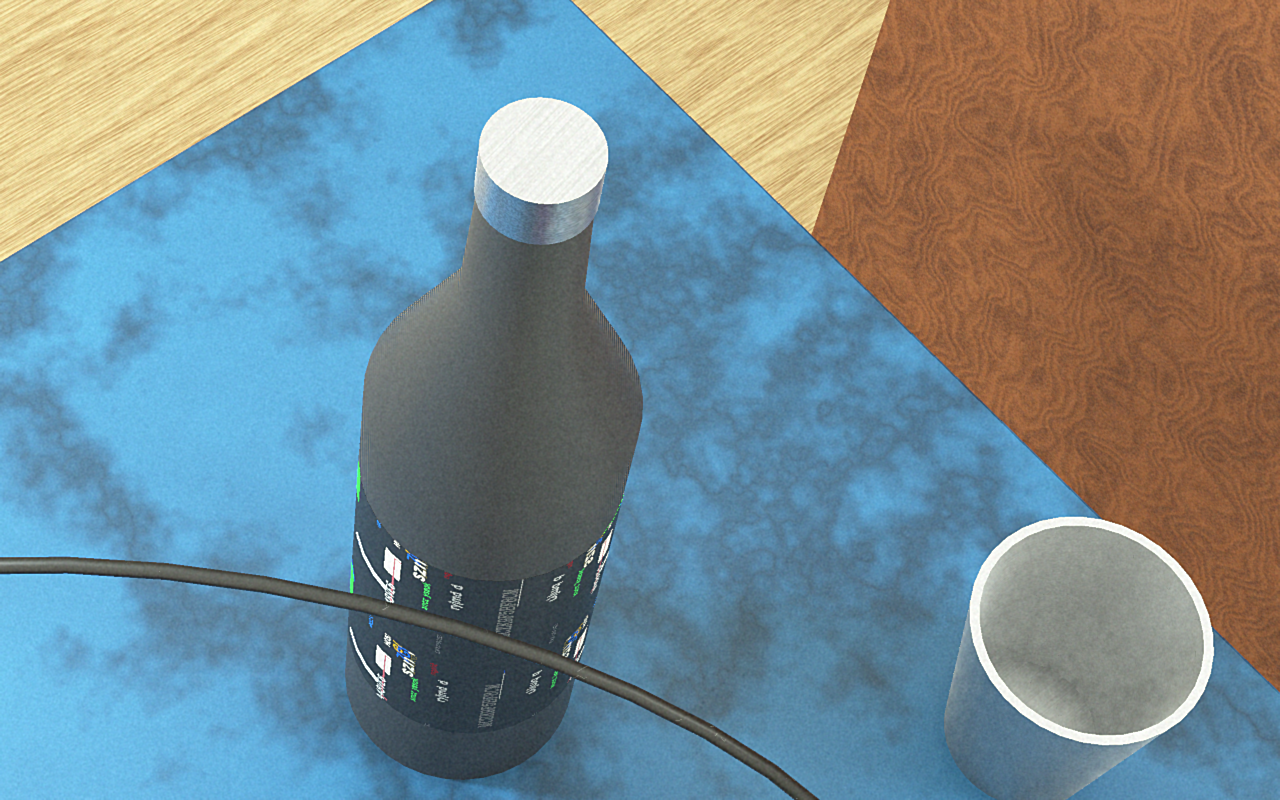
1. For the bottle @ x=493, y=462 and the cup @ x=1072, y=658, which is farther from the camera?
the cup
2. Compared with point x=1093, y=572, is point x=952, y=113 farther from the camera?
yes
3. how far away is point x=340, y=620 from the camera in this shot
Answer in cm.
approx. 84.5 cm
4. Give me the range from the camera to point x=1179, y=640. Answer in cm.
approx. 80.3 cm
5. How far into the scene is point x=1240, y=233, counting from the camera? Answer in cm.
approx. 124.3 cm
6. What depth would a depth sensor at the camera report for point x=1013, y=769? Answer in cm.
approx. 81.0 cm
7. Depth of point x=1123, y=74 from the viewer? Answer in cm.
approx. 124.4 cm
